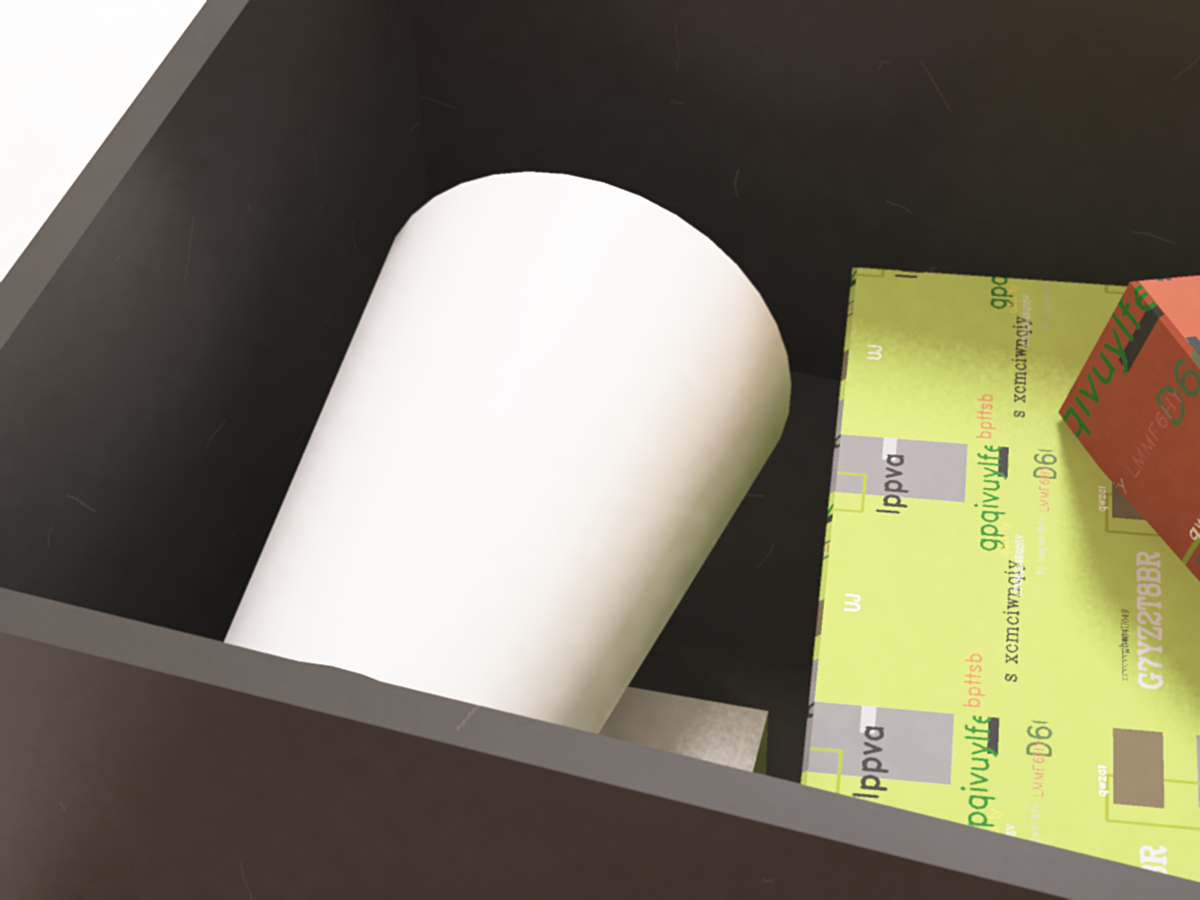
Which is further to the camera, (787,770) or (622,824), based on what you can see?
(787,770)

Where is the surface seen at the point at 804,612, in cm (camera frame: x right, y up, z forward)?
(3.7, -3.0, 48.1)

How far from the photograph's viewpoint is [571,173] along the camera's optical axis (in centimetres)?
50.8

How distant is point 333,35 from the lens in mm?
457

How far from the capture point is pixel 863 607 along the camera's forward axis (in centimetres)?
38.7

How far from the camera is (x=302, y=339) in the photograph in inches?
18.65

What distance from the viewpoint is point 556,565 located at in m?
0.38

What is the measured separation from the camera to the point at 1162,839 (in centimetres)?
35.6

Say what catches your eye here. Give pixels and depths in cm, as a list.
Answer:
- cup (523, 451): 38.9 cm

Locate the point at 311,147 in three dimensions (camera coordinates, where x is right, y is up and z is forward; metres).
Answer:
(-0.050, 0.053, 0.458)

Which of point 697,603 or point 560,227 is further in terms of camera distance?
point 697,603

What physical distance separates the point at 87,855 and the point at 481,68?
0.637 ft

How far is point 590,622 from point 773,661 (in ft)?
0.31

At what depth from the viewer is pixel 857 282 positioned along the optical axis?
0.44 meters

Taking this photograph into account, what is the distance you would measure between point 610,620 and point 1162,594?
0.267 feet

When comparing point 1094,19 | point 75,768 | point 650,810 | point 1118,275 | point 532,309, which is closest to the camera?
point 650,810

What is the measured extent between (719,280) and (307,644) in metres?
0.10

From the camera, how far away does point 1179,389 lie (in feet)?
1.27
